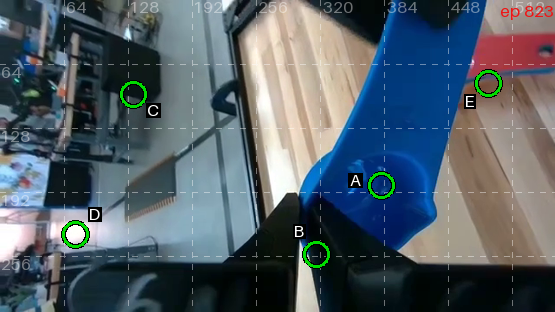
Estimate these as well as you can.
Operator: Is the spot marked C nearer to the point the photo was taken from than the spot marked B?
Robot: no
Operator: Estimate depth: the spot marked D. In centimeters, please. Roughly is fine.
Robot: 427 centimeters
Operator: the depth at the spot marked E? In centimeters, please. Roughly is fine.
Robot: 30 centimeters
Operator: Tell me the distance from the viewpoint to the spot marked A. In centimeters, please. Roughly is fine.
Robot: 11 centimeters
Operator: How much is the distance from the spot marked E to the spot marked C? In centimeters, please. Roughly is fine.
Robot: 366 centimeters
